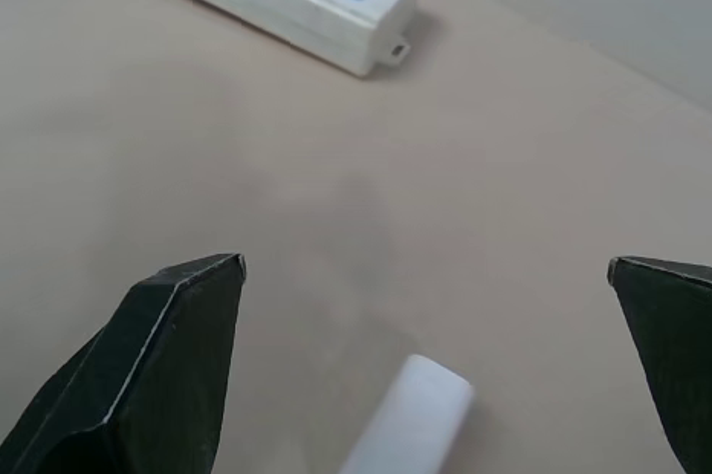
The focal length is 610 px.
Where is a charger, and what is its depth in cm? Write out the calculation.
Location: (404, 445)
Endpoints: (370, 421), (442, 465)
Size in the image = √((442 − 370)² + (465 − 421)²) = 84 px
Real size ≈ 2.8 cm
Distance = focal length × real size ÷ size in the image = 610 × 2.8 ÷ 84 = 20.3 cm
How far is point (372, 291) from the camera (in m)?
0.240
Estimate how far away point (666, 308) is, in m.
0.086
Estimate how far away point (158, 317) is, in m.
0.070
